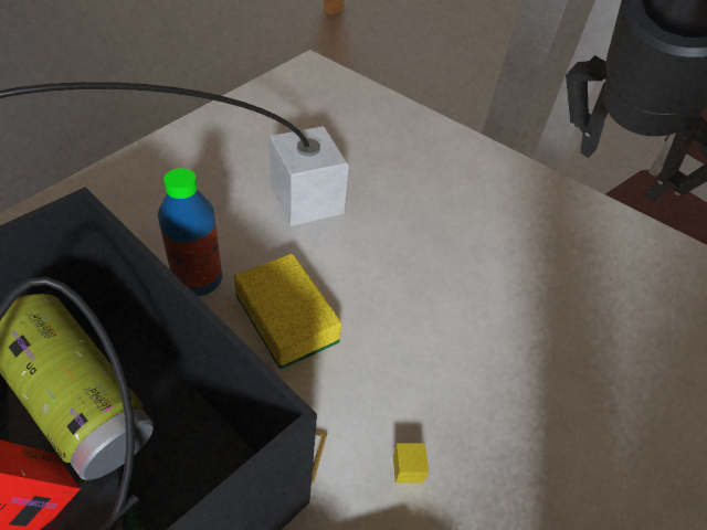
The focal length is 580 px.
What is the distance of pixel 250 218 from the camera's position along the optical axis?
0.744 m

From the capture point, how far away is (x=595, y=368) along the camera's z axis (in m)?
0.636

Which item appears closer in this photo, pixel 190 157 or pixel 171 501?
pixel 171 501

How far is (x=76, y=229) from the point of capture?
0.523 m

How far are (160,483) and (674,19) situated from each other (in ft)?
1.671

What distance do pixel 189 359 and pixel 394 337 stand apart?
225 millimetres

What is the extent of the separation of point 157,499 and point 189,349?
0.432ft

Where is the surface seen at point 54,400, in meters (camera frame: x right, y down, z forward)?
(-0.204, 0.093, 0.394)

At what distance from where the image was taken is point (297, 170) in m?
0.682

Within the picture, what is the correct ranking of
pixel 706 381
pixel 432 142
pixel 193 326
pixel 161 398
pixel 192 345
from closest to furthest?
pixel 193 326 → pixel 192 345 → pixel 161 398 → pixel 706 381 → pixel 432 142

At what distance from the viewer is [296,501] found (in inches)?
18.87

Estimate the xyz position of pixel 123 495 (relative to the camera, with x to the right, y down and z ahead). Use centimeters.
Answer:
(-15.1, 15.1, 37.8)

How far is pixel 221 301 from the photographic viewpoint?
0.651m

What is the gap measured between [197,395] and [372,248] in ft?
0.921

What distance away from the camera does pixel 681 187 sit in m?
0.443

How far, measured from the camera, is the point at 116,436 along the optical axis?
388 mm

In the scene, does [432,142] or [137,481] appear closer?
[137,481]
